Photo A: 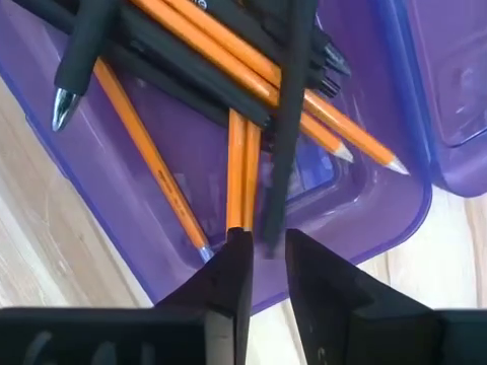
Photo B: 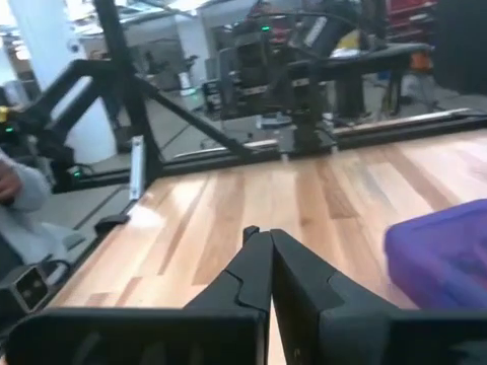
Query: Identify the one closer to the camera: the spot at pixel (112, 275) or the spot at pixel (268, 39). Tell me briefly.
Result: The spot at pixel (112, 275) is closer to the camera.
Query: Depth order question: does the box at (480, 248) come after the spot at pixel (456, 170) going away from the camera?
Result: no
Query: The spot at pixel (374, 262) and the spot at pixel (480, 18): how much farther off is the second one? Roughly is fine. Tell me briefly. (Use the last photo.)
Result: Roughly 259 centimetres farther from the camera.
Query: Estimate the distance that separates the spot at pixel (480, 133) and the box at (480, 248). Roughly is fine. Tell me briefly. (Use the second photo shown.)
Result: The distance is about 43 centimetres.
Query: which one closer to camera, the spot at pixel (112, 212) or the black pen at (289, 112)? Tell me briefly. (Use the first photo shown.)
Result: The black pen at (289, 112) is nearer.
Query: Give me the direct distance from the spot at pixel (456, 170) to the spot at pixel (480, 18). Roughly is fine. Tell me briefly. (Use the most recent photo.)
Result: roughly 334 centimetres
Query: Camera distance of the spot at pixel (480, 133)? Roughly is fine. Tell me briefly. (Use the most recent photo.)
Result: It's 64 centimetres away.
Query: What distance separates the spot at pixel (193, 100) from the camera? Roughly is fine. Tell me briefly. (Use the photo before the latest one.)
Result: That's 14 centimetres.
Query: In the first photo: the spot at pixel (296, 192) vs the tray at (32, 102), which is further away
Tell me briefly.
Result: The spot at pixel (296, 192).
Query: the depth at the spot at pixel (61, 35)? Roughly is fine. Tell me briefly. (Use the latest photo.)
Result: 263 centimetres.
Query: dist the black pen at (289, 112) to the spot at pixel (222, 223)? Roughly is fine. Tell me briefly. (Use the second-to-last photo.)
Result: Close to 8 centimetres.
